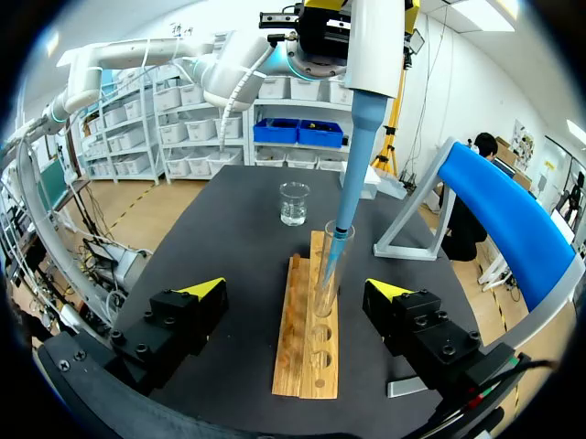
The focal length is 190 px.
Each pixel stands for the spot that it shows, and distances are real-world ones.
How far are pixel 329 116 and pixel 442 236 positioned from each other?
2.139 m

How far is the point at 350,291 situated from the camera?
30.9 cm

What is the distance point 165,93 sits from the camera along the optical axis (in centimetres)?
138.1

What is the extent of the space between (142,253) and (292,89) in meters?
1.907

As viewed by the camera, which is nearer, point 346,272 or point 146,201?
point 346,272

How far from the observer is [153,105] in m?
1.676

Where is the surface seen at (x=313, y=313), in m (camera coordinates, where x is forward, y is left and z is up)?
(0.193, -0.019, -0.110)

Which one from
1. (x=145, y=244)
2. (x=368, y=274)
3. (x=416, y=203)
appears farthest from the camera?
(x=145, y=244)

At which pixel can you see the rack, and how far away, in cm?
(310, 351), 15.6 cm

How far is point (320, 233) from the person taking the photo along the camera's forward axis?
0.303 meters

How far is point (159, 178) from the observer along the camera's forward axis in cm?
223.3

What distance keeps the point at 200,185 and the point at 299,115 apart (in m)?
1.458

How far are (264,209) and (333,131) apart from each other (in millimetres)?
1714

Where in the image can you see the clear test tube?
[327,279]

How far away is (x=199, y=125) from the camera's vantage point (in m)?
1.697

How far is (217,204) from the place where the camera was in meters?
0.500

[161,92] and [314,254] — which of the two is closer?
[314,254]

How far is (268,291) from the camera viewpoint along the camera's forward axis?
0.305 meters

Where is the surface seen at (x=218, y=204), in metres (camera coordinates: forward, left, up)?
(0.500, 0.215, 0.025)
